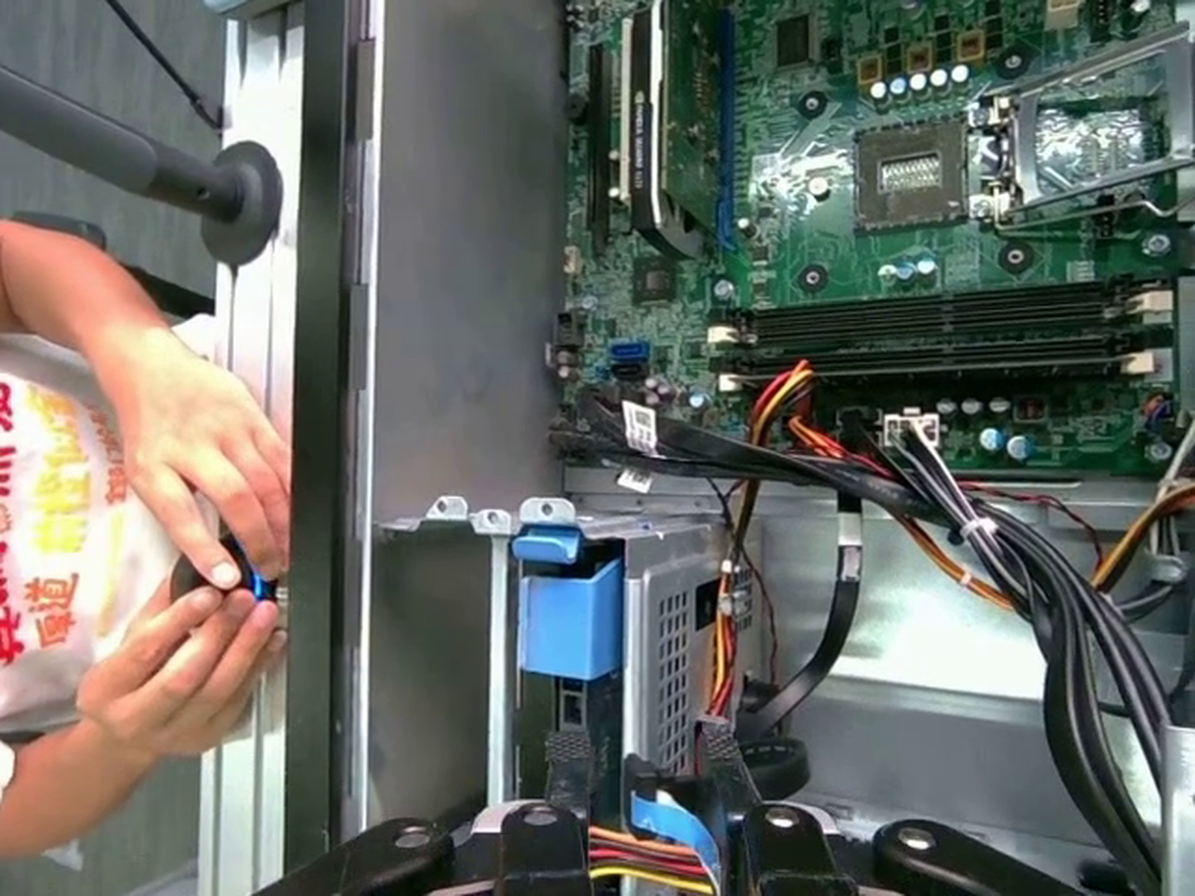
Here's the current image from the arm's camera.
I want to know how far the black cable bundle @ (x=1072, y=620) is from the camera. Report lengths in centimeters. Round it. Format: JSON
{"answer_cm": 20}

